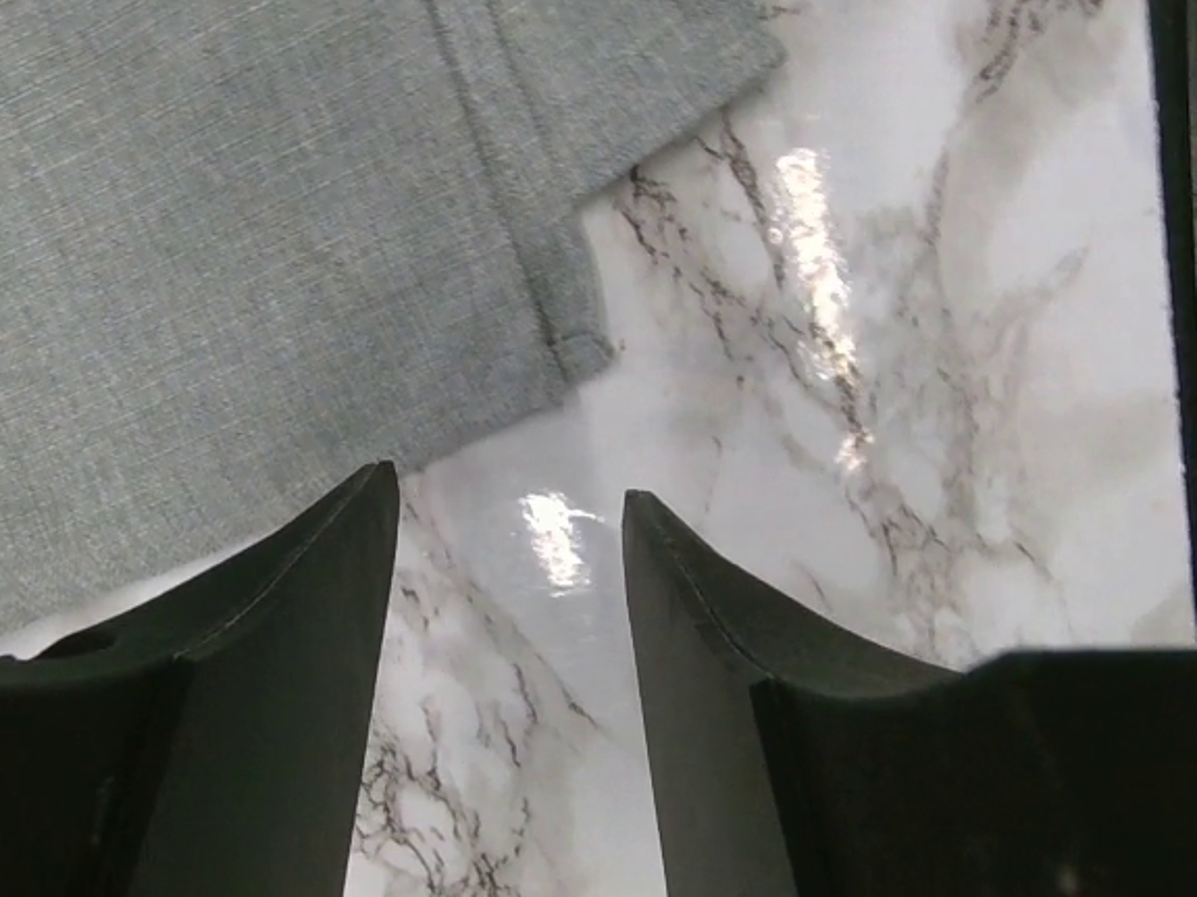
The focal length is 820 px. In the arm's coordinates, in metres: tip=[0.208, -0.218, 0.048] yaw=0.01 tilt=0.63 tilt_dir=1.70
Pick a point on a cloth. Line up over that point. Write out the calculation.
Cloth: pixel (227, 169)
Spot straight below the gripper: (521, 453)
Offset right in the picture ~ -0.059 m
Offset up in the picture ~ 0.062 m
Picture right, in the arm's axes = (cos(yaw), sin(yaw)) = (cos(0.01), sin(0.01)) = (1.000, 0.010)
Picture up, in the arm's axes = (-sin(yaw), cos(yaw)) = (-0.010, 1.000)
Move = offset right * picture right + offset up * picture up = -0.059 * (1.000, 0.010) + 0.062 * (-0.010, 1.000) = (-0.060, 0.061) m
Goal = tip + move = (0.208, -0.218) + (-0.060, 0.061) = (0.148, -0.157) m
Distance to move = sqrt((-0.060)**2 + 0.061**2) = 0.086 m
Already lined up (within 0.02 m)? 0.086 >= 0.02, so no
